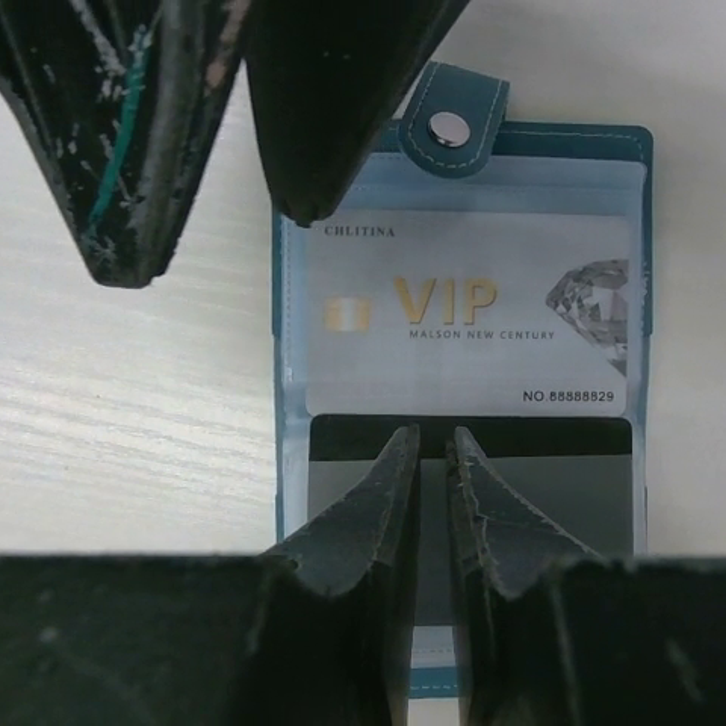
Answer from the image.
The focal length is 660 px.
Relative to the gripper, is the dark card at 557,484 on the left? Return a boolean. False
How big is the sideways gap from the hand to the card holder at 557,139, and which way in mm? Use a full sentence. The left/right displacement of the card holder at 557,139 relative to the tool tip is 34 mm right.
How much further along its pointing direction must the tool tip go to reach the level of the card holder at 557,139 in mm? Use a full sentence. Ignoring sideways offset, the card holder at 557,139 is ahead of the fingertips along the approach axis by 78 mm.
If the hand keeps moving straight where it points, how far until the fingertips are level with the pale VIP card at 466,310 in mm? Use a full sentence. Along the gripper's pointing direction, the pale VIP card at 466,310 lies ahead of the fingertips by 38 mm.
